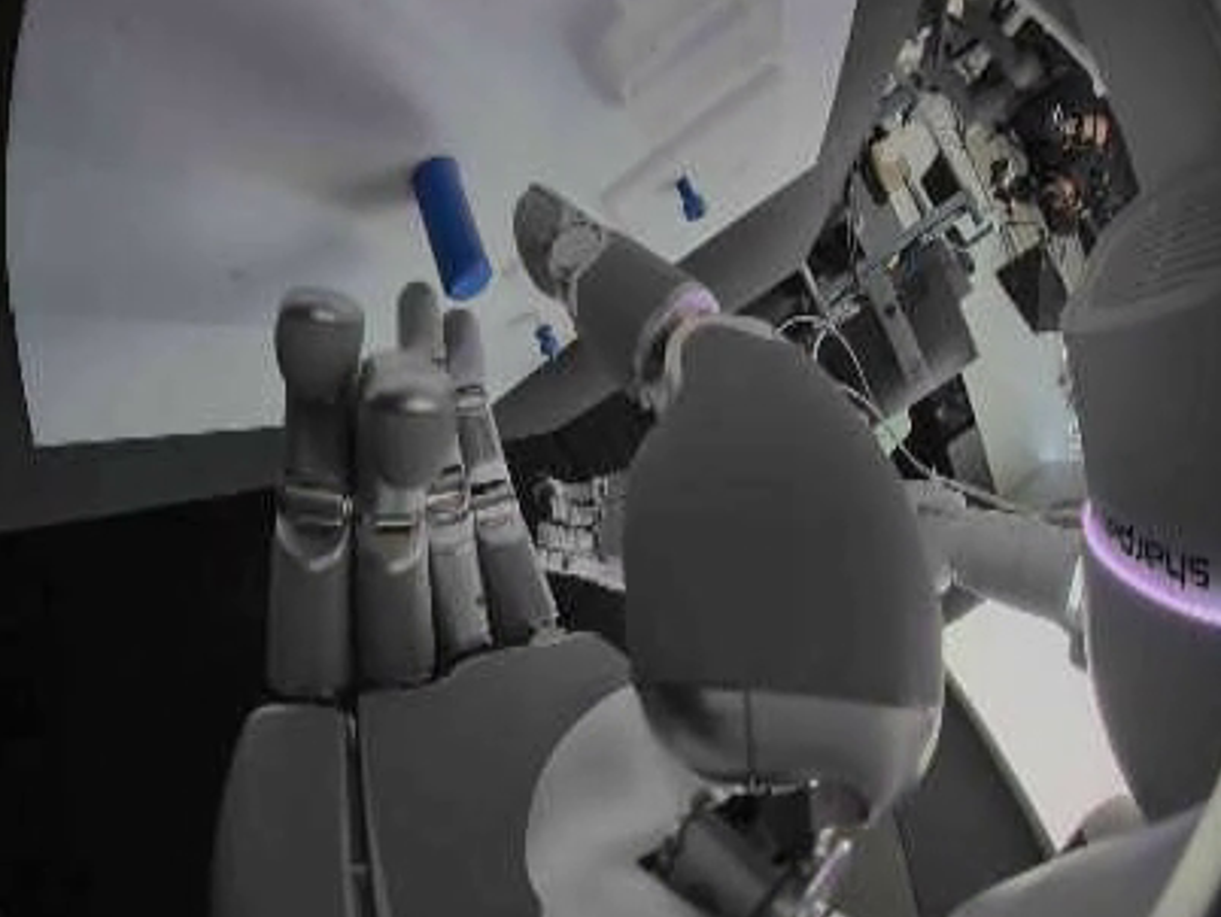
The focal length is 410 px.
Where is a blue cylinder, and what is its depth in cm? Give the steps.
Position in the image: (463, 265)
Opposite edges: (428, 162), (473, 295)
Size in pixels = √((473 − 428)² + (295 − 162)²) = 140 px
Actual size ≈ 4.6 cm
Distance from the camera = focal length × actual size / size in pixels = 410 × 4.6 / 140 = 13.5 cm
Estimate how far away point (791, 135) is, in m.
0.231
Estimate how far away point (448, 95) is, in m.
0.115
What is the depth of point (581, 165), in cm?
17.8
